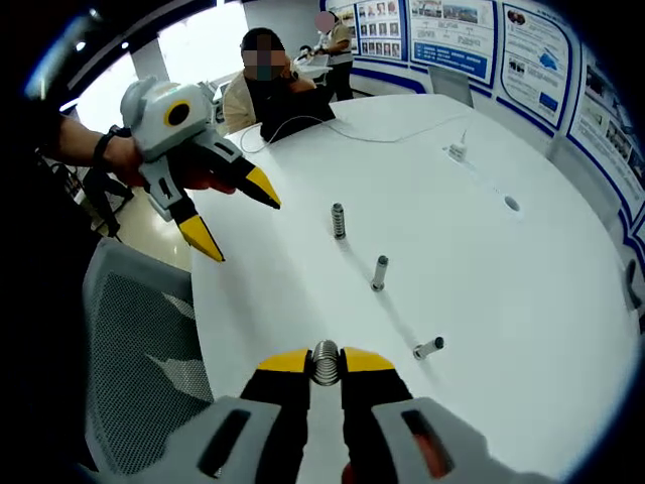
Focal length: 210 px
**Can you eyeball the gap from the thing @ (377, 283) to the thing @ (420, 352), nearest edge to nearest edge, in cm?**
7.9 cm

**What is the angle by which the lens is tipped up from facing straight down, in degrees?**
37 degrees

